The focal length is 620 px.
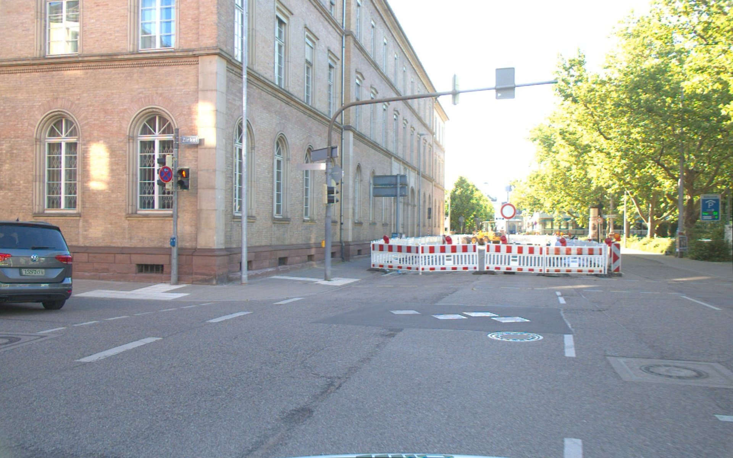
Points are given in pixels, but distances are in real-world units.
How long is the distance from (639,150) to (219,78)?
93.8 ft

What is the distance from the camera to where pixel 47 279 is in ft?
34.2

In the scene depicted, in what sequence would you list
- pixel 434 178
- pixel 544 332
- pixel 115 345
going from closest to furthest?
pixel 115 345 → pixel 544 332 → pixel 434 178

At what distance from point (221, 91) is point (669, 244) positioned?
34643 millimetres

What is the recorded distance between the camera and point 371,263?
89.2 feet

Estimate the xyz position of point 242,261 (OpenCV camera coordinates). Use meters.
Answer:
(-3.80, 1.00, 18.04)

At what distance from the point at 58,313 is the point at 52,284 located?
68cm

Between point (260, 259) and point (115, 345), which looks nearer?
point (115, 345)

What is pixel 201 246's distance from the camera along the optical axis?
16.5 metres

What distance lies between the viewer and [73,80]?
17490mm

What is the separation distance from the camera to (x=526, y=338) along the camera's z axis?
8535mm

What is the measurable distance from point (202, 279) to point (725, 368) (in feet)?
41.8

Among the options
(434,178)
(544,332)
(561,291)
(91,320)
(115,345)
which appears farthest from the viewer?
(434,178)

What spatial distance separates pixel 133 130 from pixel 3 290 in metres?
8.06

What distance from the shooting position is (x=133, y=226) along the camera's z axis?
1702 cm

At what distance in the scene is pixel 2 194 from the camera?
1794 cm

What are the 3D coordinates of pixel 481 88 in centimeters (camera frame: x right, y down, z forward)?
(325, -388, 1838)

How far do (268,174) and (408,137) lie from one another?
25.8m

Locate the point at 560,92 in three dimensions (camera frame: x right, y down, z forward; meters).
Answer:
(12.07, -8.16, 39.67)

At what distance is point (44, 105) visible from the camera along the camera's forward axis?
17.7 m

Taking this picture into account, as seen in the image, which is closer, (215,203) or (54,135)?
(215,203)

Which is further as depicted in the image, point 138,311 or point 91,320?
point 138,311

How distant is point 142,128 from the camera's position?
17.3 m
